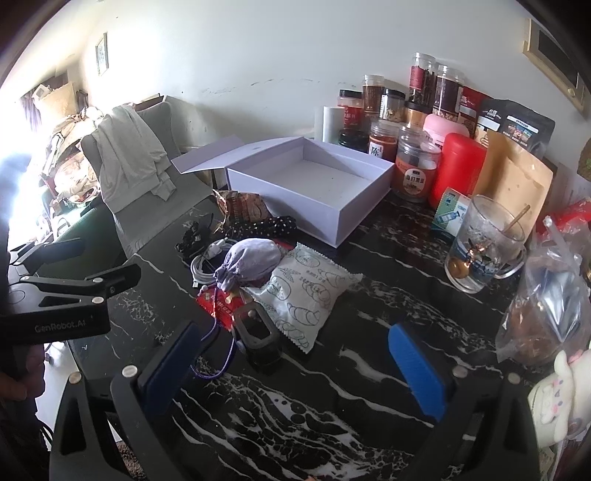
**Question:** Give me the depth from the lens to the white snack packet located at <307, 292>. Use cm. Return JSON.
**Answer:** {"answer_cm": 20.5}

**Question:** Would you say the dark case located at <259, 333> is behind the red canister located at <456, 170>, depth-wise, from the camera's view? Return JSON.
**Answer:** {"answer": false}

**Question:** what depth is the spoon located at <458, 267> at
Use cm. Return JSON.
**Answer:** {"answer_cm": 23.7}

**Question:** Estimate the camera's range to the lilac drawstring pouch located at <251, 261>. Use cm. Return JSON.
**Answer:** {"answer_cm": 22.7}

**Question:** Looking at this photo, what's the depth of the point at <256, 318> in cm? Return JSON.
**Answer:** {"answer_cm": 18.7}

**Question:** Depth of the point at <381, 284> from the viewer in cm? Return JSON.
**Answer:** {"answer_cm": 26.0}

